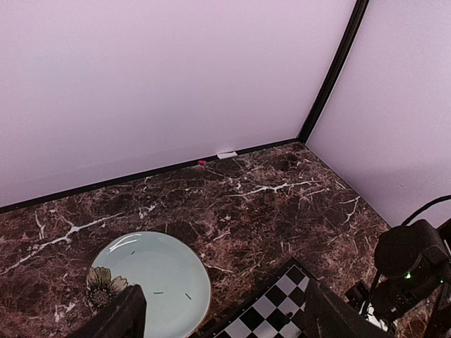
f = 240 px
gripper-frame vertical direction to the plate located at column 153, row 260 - Down.
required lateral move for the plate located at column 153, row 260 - Left.
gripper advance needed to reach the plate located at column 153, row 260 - 221 mm.
